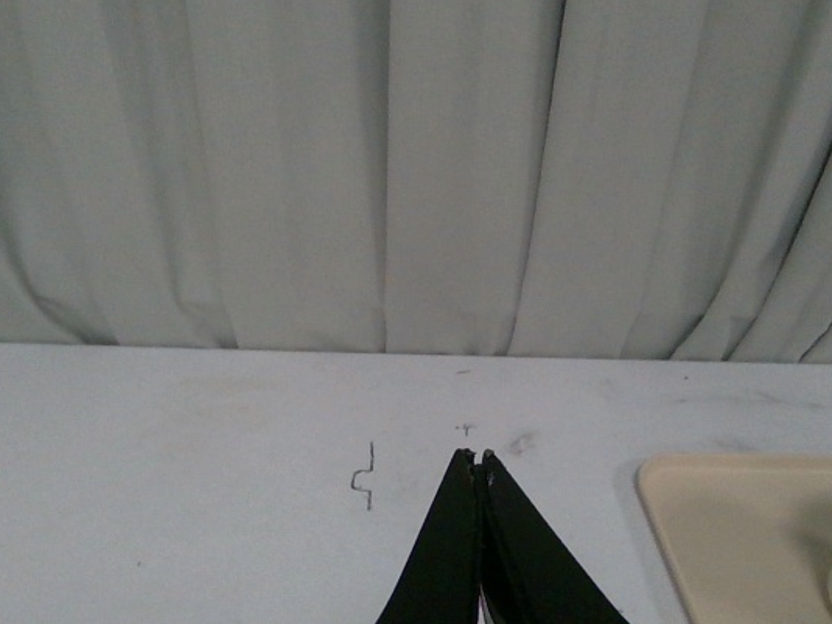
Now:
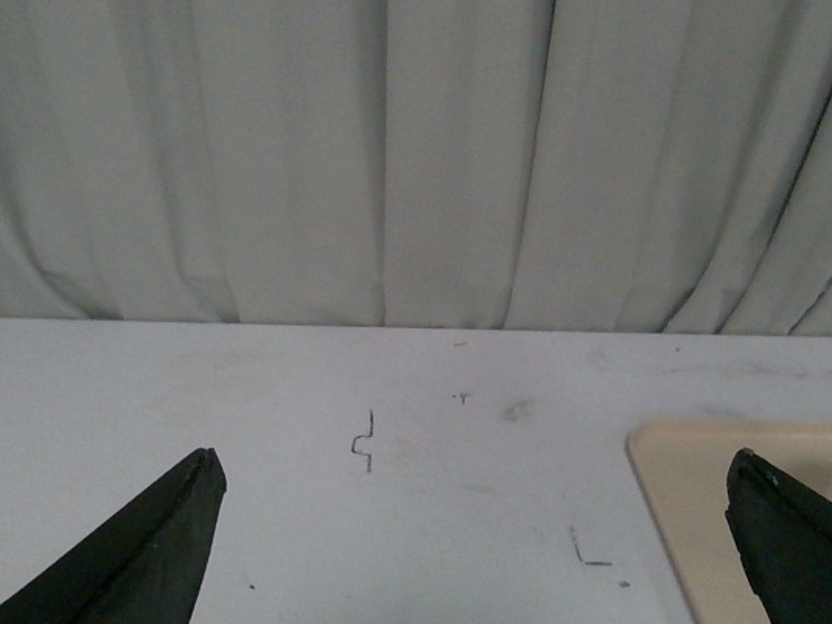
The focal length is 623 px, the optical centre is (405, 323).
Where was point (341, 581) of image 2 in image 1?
out of view
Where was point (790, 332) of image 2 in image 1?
[801, 359]
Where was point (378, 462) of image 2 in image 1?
[378, 499]
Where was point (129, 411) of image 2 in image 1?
[122, 443]
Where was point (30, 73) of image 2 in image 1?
[23, 98]
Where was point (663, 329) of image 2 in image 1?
[671, 356]
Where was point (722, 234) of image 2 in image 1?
[732, 260]
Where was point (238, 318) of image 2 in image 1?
[236, 344]
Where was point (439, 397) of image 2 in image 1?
[441, 428]
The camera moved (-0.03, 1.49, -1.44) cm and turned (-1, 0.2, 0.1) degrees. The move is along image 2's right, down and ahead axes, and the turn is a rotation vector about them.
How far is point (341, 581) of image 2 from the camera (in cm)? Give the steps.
In image 1: out of view, so can't triangulate
Estimated depth: about 37.4 cm
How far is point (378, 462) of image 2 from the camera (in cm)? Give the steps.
In image 1: (378, 499)
Lens distortion: small
Without the rotation = (378, 499) rotated by (1, -0.2, -0.1) degrees = (376, 487)
Parallax in y = 487 - 462 = 25 px
Pixels from centre = 487 - 323 = 164 px
Depth = (focal length * move down - pixels from centre * move ahead) / parallax = (623 * 1.49 - 164 * (-1.44)) / 25 = (928.27 - (-236.16)) / 25 = 1164.43 / 25 = 46.6 cm
